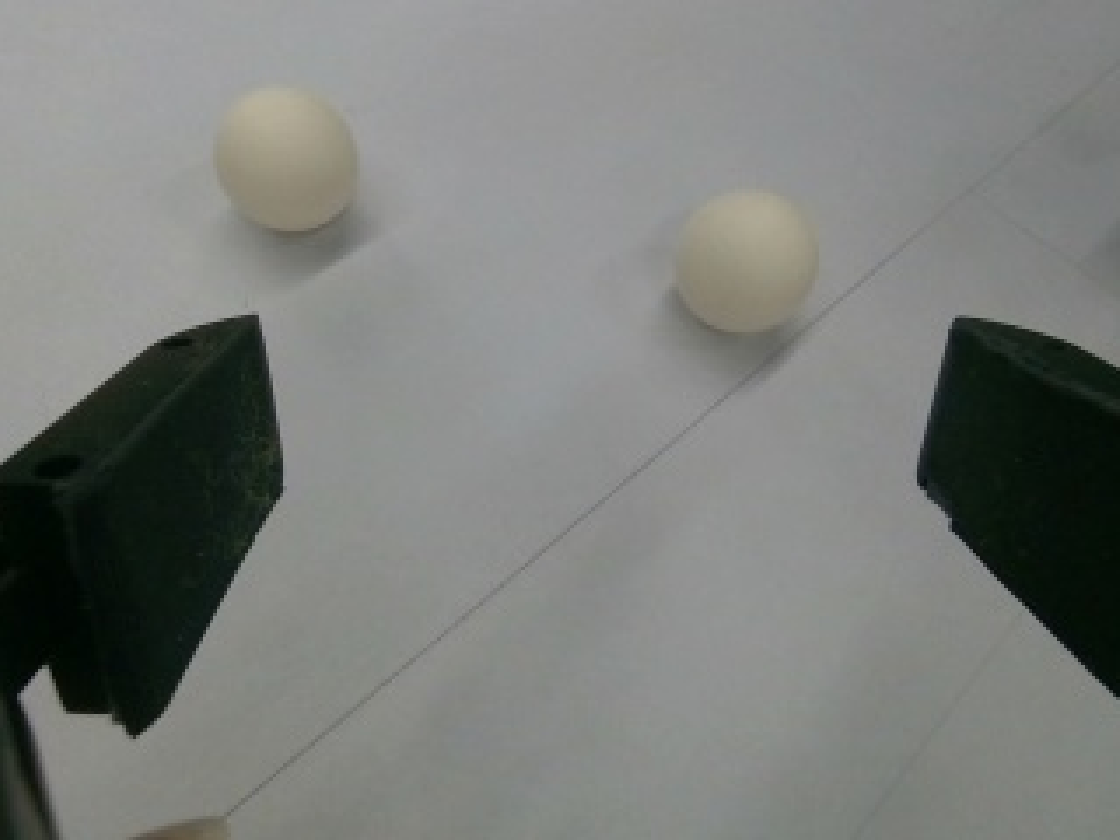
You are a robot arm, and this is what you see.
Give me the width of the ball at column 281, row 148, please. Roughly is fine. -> 4cm
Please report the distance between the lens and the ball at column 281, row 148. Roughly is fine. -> 21cm
